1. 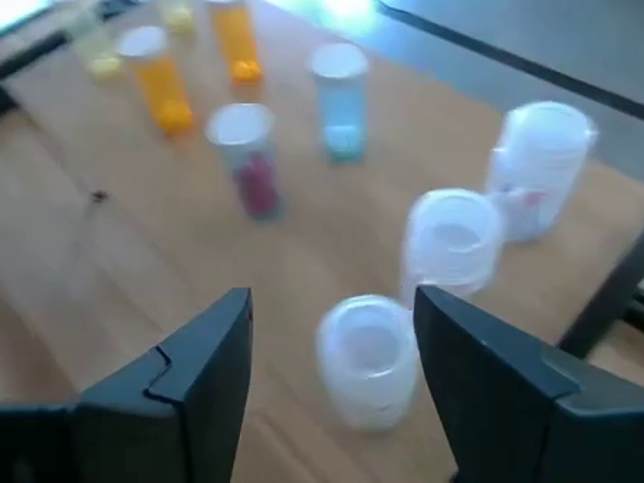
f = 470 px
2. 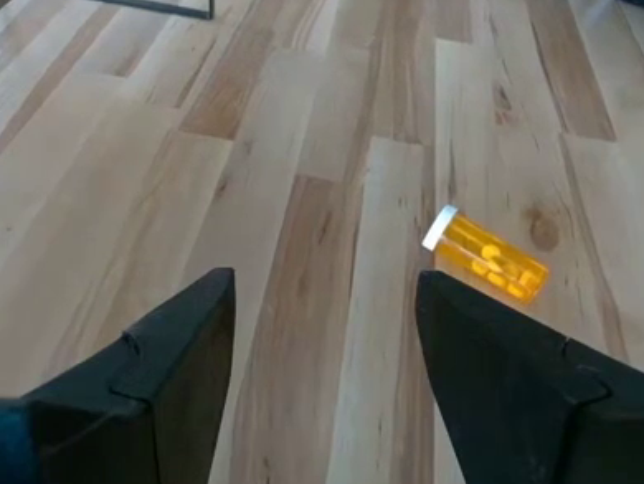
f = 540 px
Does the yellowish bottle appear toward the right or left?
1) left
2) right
2) right
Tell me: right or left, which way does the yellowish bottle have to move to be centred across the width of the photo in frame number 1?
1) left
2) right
2) right
